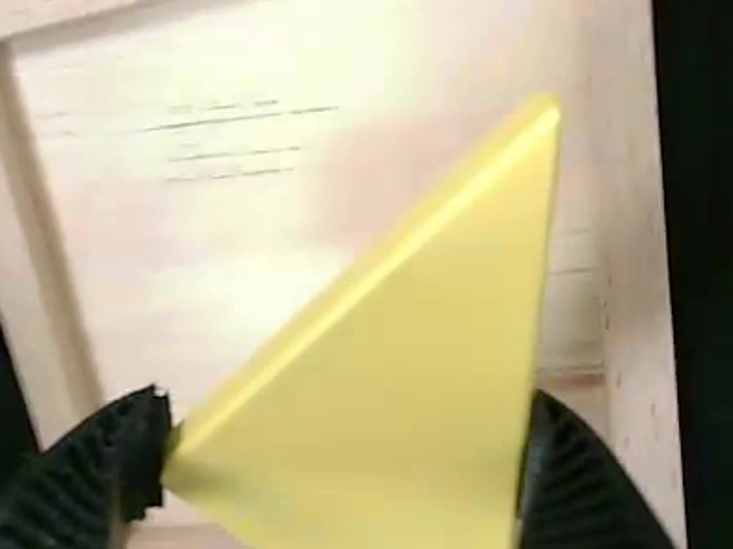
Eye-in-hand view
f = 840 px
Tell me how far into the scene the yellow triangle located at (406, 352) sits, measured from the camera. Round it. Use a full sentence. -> From where the picture was taken, the yellow triangle located at (406, 352) is about 0.11 metres away.
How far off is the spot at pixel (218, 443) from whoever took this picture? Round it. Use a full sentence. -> The camera sees the spot at pixel (218, 443) at a depth of 0.12 metres.
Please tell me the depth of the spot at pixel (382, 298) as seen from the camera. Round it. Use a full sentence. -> Looking through the camera, the spot at pixel (382, 298) is about 0.11 metres away.
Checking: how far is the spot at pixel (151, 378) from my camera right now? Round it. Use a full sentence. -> The spot at pixel (151, 378) sits 0.17 metres from the camera.
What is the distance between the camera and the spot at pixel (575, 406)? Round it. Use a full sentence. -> Seen from the camera, the spot at pixel (575, 406) lies at a depth of 0.16 metres.
